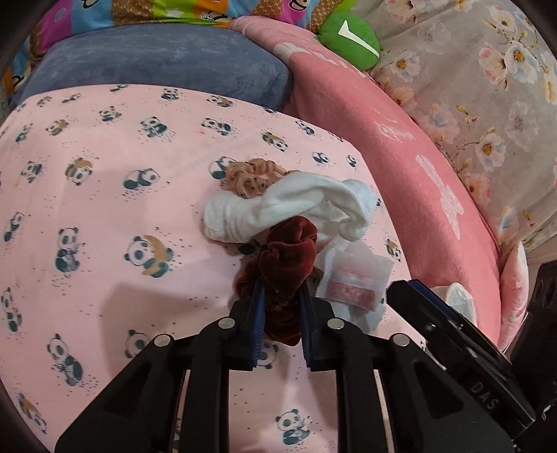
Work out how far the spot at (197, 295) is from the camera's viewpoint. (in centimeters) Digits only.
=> 13.6
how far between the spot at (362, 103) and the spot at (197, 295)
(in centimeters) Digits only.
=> 50.8
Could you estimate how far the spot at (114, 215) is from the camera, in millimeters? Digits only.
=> 127
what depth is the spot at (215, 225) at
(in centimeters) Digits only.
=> 14.6
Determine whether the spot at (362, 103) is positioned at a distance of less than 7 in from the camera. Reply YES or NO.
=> NO
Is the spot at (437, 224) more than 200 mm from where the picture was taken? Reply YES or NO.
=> YES
